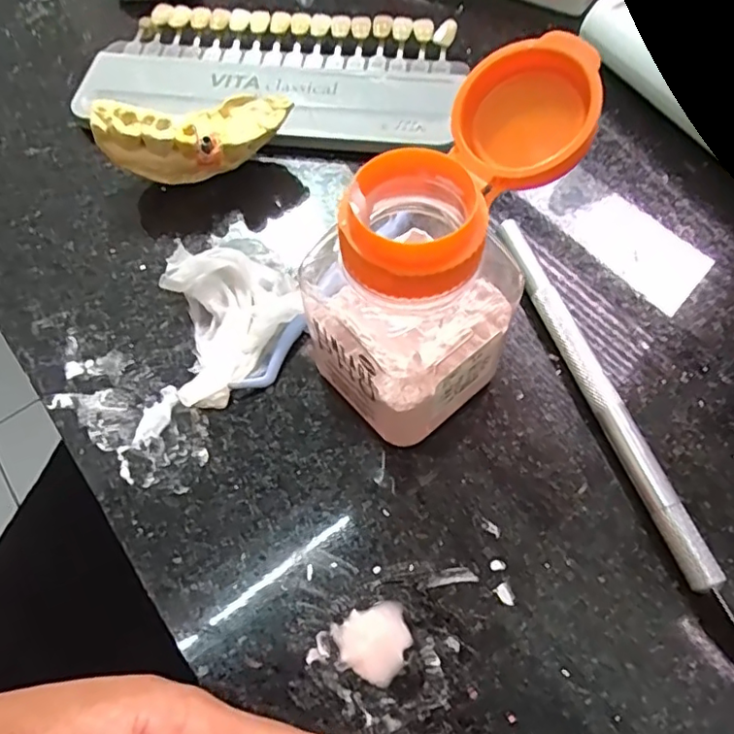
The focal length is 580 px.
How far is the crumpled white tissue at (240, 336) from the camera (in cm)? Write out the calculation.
Edge pixels: (222, 246), (221, 409)
Real span: about 4.8 cm
Apparent span = sqrt((222 - 221)^2 + (409 - 246)^2) = 163 px
Depth = focal length * real span / apparent span = 580 * 4.8 / 163 = 17.1 cm
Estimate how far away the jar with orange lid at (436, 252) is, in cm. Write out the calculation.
Edge pixels: (566, 31), (391, 445)
Real span: about 10.8 cm
Apparent span = sqrt((566 - 391)^2 + (445 - 31)^2) = 449 px
Depth = focal length * real span / apparent span = 580 * 10.8 / 449 = 14.0 cm
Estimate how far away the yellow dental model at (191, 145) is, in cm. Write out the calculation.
Edge pixels: (89, 116), (293, 107)
Real span: about 6.9 cm
Apparent span = sqrt((293 - 89)^2 + (116 - 107)^2) = 204 px
Depth = focal length * real span / apparent span = 580 * 6.9 / 204 = 19.6 cm
